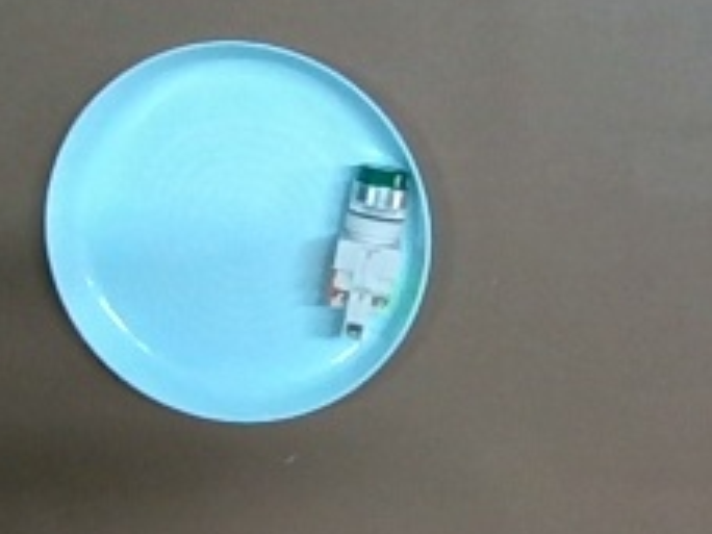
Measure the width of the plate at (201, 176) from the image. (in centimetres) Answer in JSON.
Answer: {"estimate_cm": 18.5}
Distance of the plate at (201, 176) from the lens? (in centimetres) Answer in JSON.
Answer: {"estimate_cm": 58.7}
